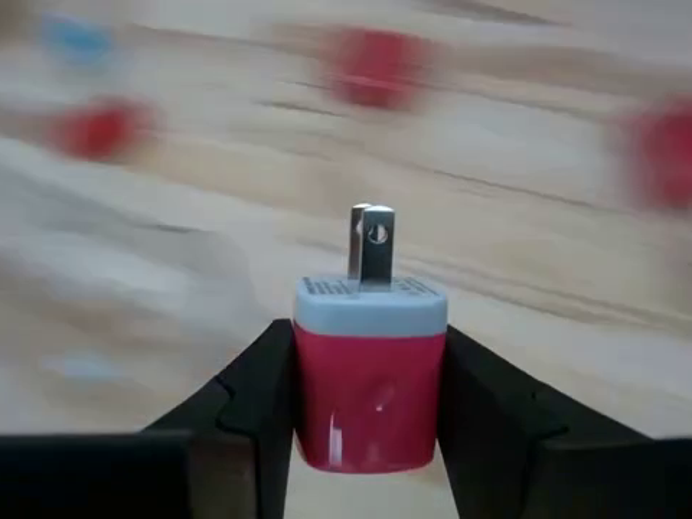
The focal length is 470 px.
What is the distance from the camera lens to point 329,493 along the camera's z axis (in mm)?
267

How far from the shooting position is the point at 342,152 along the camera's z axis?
33.2 cm

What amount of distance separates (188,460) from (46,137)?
1.486 feet

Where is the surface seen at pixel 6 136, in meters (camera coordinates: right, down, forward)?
(-0.309, -0.112, 0.405)

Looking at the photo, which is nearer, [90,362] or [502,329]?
[502,329]

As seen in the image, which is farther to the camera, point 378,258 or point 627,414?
point 627,414

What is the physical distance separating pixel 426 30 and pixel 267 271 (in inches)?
8.37

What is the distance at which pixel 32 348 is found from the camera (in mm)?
333

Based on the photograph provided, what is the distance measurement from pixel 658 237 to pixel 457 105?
147 millimetres

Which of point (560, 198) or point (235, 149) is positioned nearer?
point (560, 198)

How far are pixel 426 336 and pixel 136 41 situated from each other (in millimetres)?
435

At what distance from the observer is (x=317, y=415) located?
85mm

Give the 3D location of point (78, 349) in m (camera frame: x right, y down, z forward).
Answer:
(-0.194, 0.065, 0.326)

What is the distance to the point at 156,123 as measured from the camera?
373 millimetres

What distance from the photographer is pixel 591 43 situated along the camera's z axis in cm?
32.2

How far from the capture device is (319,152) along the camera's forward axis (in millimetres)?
335

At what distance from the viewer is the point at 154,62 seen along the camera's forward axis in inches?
15.54

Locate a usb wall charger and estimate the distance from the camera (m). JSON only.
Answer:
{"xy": [372, 388], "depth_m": 0.084}
